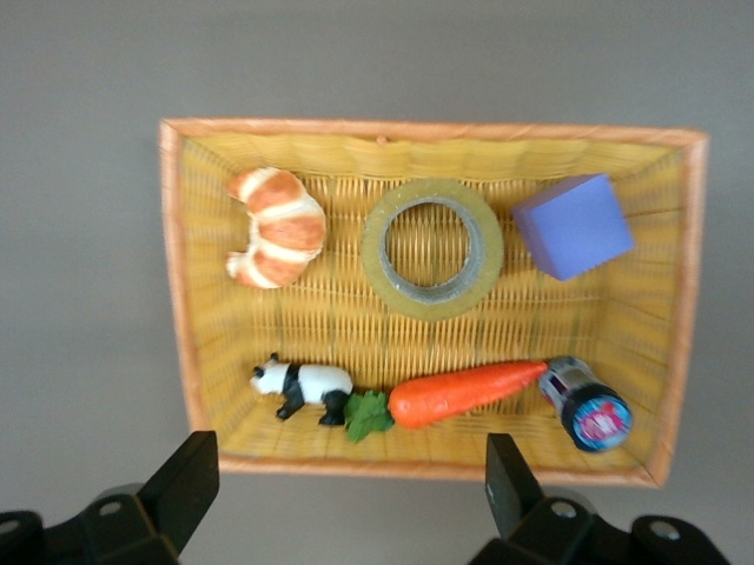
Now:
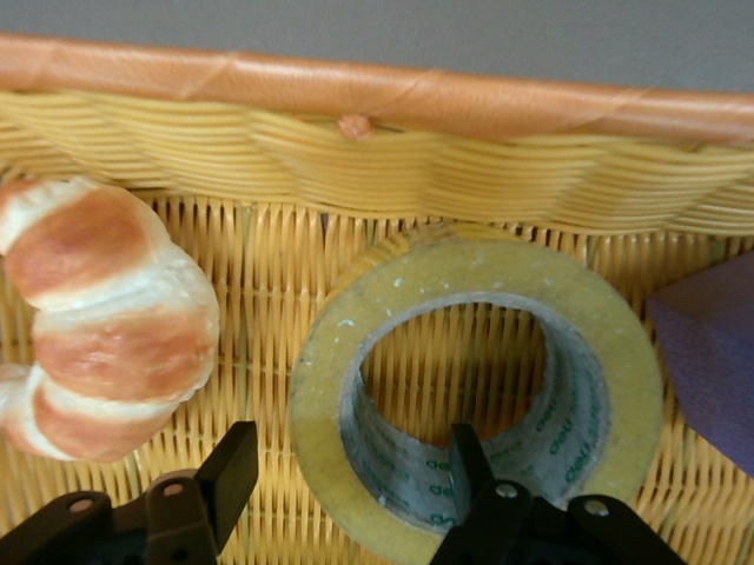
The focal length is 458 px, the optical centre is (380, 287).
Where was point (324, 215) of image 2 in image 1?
[366, 181]
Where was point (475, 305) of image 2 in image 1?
[435, 218]
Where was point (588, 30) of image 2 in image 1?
[473, 96]
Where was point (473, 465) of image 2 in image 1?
on the gripper
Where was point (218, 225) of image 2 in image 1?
[320, 187]
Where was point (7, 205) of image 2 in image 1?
[248, 177]
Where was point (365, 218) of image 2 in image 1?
[384, 180]
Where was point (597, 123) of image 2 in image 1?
[461, 135]
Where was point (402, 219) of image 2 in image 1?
[400, 180]
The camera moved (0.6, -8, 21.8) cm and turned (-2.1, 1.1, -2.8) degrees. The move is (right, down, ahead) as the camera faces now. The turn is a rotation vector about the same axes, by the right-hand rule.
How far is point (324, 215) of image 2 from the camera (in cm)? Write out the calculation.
Same point in image 1: (366, 181)
Lens distortion: small
Corrected for the turn = (366, 181) rotated by (2.1, -1.1, 2.8) degrees = (363, 162)
Parallax in y = 162 - 215 = -53 px
Pixels from centre = 162 - 287 = -125 px
Depth = (focal length * move down - pixels from centre * move ahead) / parallax = (458 * (-8) - (-125) * 21.8) / (-53) = (-3664 - (-2725)) / (-53) = -939 / (-53) = 17.7 cm
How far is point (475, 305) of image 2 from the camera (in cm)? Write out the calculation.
Same point in image 1: (435, 218)
Lens distortion: small
Corrected for the turn = (435, 218) rotated by (2.1, -1.1, 2.8) degrees = (430, 203)
Parallax in y = 203 - 305 = -102 px
Pixels from centre = 203 - 287 = -84 px
Depth = (focal length * move down - pixels from centre * move ahead) / parallax = (458 * (-8) - (-84) * 21.8) / (-102) = (-3664 - (-1831.2)) / (-102) = -1832.8 / (-102) = 18.0 cm
